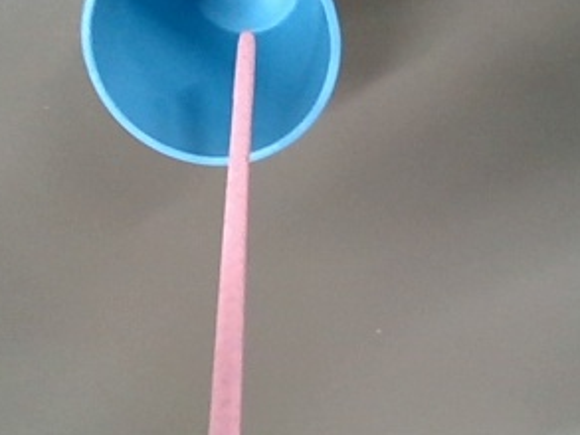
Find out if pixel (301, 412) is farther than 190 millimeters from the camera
yes
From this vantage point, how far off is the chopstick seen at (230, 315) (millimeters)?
175 millimeters
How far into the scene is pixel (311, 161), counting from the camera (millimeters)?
368 millimeters
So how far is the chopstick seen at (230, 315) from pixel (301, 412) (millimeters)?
286 millimeters
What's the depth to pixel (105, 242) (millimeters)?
396 millimeters
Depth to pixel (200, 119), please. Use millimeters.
270 millimeters
